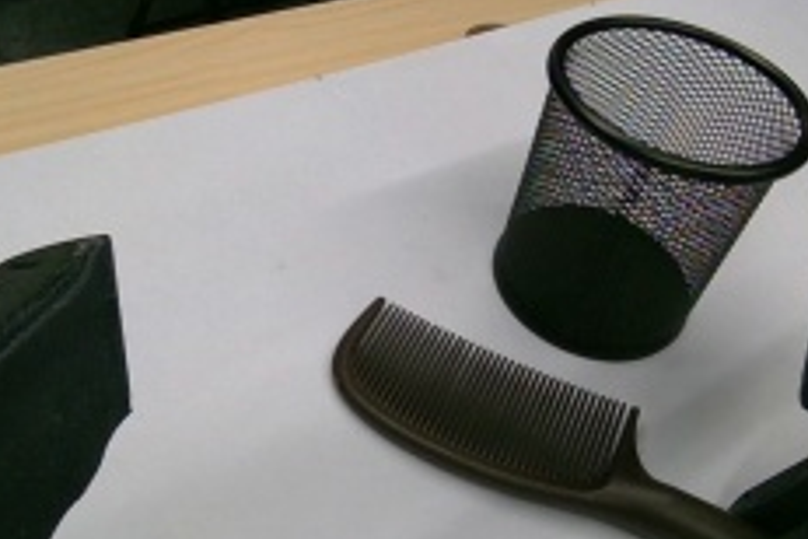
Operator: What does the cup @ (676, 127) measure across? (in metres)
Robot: I'd estimate 0.077 metres.
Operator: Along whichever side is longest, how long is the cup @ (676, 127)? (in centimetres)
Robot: Looks like 12.7 centimetres.
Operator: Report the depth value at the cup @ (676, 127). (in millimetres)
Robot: It's about 297 millimetres away.
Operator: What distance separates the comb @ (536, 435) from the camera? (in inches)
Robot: 10.3 inches.
